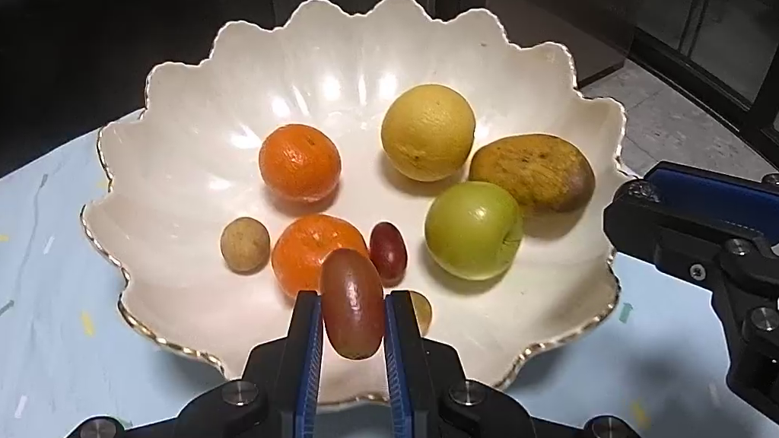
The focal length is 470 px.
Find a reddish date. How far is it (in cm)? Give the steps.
Position in the image: (351, 304)
Edge pixels: (349, 249), (356, 360)
Span in pixels = √((356 − 349)² + (360 − 249)²) = 111 px
True span ≈ 3.0 cm
Distance from the camera = focal length × true span ÷ span in pixels = 470 × 3.0 ÷ 111 = 12.7 cm
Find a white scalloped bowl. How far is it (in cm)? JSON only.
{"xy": [176, 93], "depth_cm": 28.2}
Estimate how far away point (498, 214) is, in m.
0.207
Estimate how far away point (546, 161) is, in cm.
22.6
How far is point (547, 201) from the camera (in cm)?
22.1
